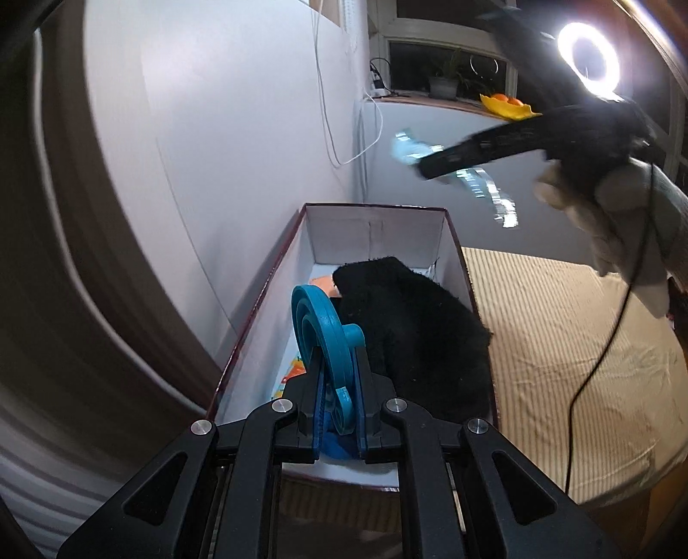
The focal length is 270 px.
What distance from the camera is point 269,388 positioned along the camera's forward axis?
236 mm

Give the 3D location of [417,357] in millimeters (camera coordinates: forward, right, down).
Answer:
(189, 58, 54)

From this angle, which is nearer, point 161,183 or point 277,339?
point 161,183

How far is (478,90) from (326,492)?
1.462 m

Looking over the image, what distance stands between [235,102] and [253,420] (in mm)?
210

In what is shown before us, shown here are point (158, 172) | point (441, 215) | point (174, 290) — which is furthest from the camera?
point (441, 215)

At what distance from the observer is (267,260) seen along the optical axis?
10.23 inches

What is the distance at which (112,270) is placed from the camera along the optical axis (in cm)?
9.8

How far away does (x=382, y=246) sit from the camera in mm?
355

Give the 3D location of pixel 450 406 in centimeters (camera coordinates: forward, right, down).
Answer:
(15.2, 7.2, 7.9)

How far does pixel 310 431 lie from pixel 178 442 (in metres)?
0.038

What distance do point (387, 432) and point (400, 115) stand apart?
2.302 feet

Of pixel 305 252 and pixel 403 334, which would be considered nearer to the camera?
pixel 403 334

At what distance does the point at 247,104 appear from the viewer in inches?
6.87

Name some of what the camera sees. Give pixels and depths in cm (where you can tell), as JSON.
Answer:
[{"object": "pack", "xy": [472, 176]}, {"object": "black cable", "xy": [602, 356]}, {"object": "striped beige bed", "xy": [567, 343]}, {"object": "ring light", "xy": [589, 57]}, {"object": "white wall", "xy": [224, 150], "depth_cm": 16.4}, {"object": "open dark-red box", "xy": [379, 228], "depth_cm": 33.6}]

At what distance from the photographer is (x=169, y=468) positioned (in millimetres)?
45

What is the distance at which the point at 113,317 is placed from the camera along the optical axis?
107 mm

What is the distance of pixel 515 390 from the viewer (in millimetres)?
224
